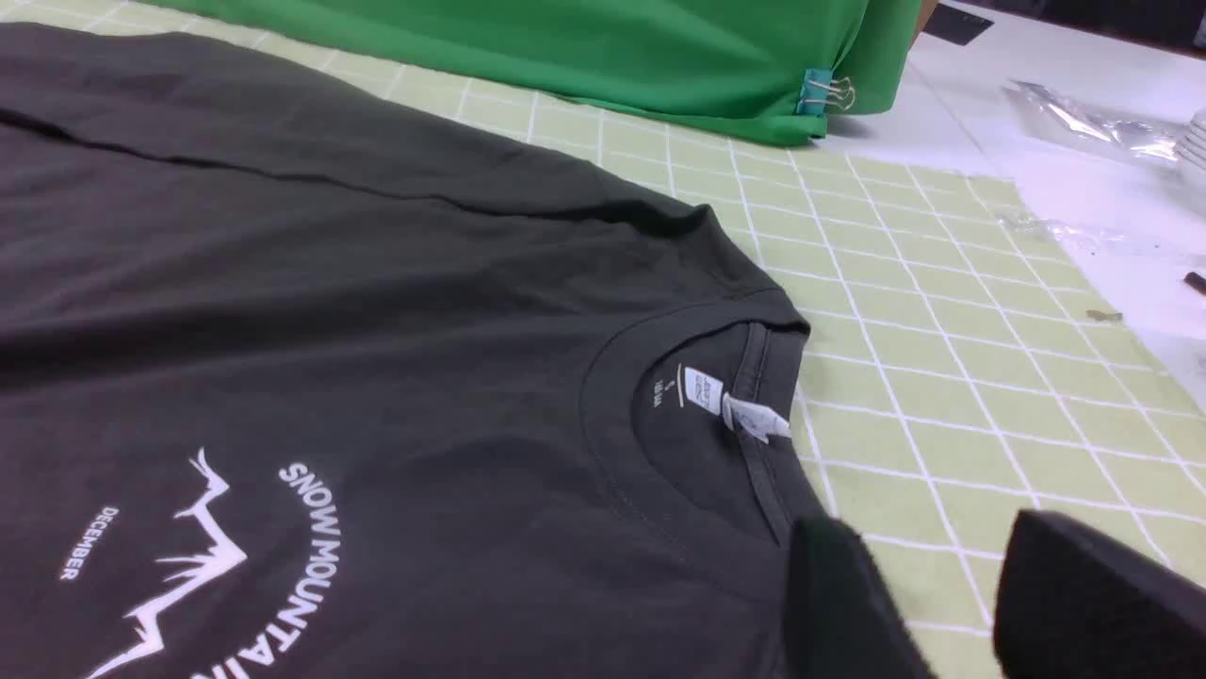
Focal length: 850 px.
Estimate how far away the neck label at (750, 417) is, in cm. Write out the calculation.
Real size: about 2.9 cm
Edge pixels: (723, 404), (791, 437)
Size in pixels = sqrt((791 - 723)^2 + (437 - 404)^2) = 76 px
Distance = focal length * real size / size in pixels = 850 * 2.9 / 76 = 32.4 cm
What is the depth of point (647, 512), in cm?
29.8
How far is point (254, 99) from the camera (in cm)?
48.0
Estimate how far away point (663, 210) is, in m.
0.457
